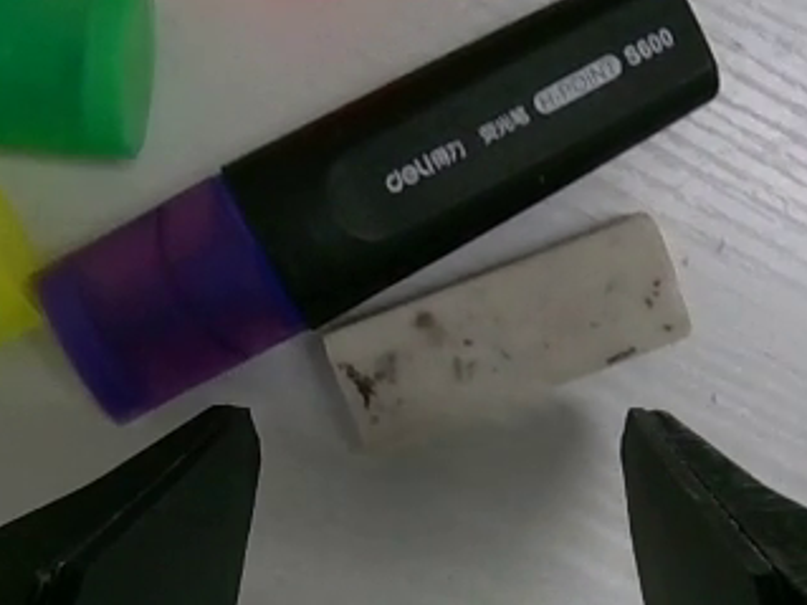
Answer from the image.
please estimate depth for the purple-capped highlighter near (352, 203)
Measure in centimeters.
14.2 centimeters

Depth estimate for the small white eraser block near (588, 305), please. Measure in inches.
6.0 inches

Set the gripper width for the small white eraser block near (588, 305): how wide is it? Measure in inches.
0.8 inches

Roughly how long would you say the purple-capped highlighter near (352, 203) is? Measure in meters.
0.104 meters

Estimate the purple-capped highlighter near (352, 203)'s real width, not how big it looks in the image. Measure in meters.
0.026 meters

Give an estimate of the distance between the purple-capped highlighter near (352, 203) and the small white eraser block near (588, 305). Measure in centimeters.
3.9 centimeters

